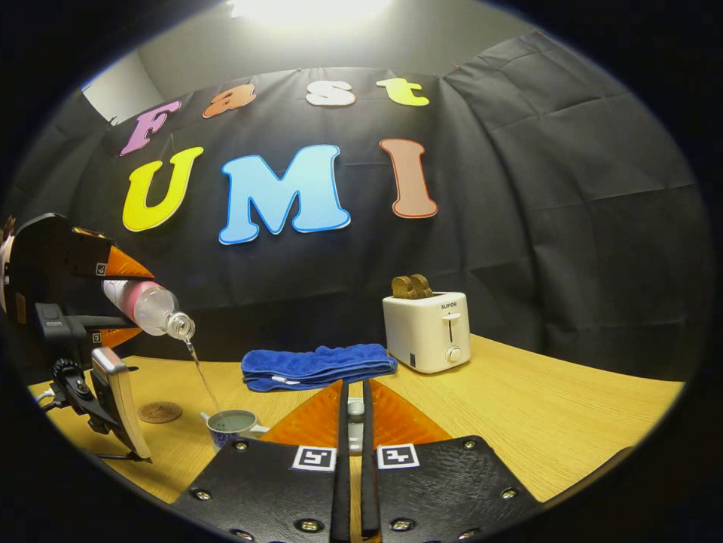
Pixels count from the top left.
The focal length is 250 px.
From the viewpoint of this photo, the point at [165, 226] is 0.571 m away.
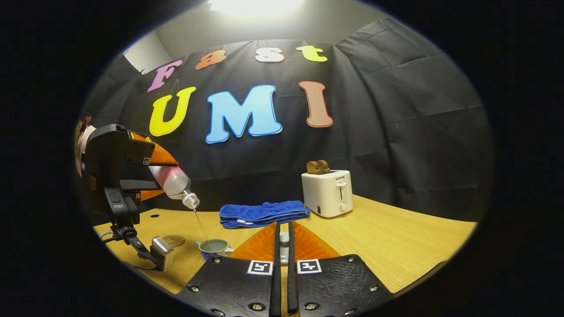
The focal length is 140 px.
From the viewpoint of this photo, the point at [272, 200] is 0.642 m away.
